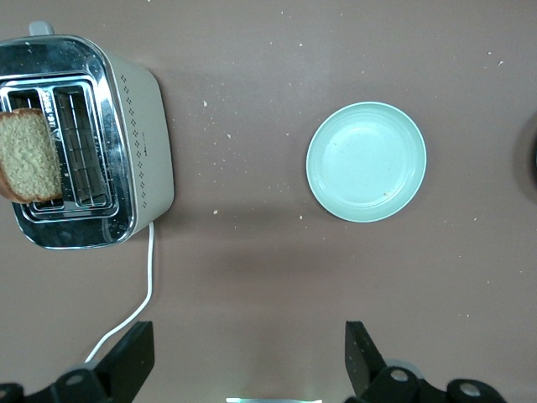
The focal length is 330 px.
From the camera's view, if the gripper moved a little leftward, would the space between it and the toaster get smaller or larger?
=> smaller
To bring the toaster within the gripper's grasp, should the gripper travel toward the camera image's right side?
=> no
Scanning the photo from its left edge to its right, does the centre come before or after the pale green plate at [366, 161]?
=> before
